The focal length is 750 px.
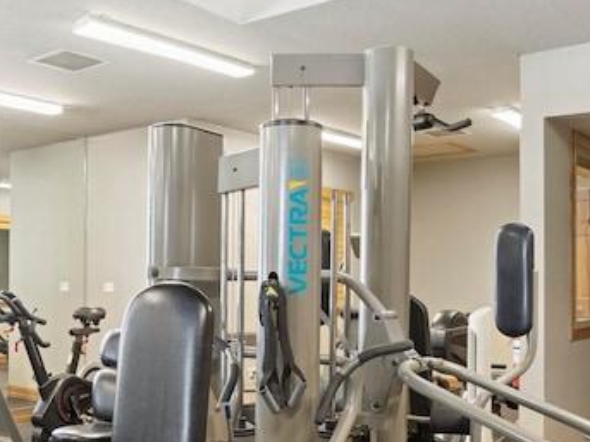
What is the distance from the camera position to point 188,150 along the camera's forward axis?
306 centimetres

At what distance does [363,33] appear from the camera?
4.41 m

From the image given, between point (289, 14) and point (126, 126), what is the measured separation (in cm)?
328

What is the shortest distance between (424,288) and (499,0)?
17.7ft

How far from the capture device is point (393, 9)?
4.08m

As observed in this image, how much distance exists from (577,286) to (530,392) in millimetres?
1001

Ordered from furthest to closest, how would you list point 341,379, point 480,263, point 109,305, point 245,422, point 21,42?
1. point 480,263
2. point 109,305
3. point 21,42
4. point 245,422
5. point 341,379

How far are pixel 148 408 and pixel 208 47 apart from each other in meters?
3.22

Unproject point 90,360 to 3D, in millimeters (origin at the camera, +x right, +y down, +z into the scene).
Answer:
(-1989, 1351, 7050)

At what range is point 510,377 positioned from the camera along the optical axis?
247 centimetres

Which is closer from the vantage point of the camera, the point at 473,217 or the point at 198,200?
the point at 198,200

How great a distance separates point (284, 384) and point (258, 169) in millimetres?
752

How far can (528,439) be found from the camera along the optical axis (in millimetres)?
2047

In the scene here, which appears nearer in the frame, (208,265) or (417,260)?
(208,265)

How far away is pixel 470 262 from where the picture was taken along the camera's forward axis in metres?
8.69

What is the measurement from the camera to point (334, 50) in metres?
4.68

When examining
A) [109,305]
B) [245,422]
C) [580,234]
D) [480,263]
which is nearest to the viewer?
[245,422]

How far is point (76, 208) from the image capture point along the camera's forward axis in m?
7.36

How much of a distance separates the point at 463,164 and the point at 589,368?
3958 millimetres

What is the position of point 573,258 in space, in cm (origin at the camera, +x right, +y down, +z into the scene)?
(180, 26, 502)

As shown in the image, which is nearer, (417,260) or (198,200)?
(198,200)

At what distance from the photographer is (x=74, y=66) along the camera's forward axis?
5032 millimetres

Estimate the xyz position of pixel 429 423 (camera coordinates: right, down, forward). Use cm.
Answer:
(58, 88, 323)
